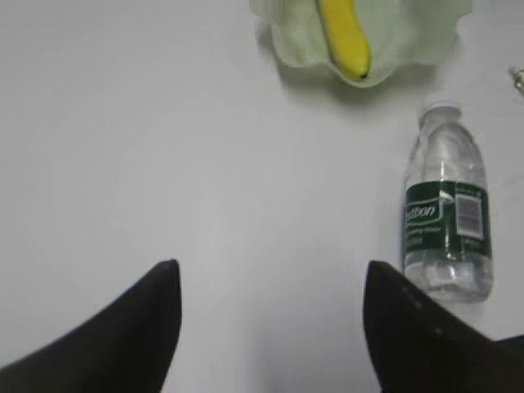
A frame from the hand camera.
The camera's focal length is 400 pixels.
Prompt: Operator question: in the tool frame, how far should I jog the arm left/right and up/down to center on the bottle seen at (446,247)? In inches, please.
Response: right 4.9, then down 2.7

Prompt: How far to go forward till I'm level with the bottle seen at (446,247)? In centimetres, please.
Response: 15.0

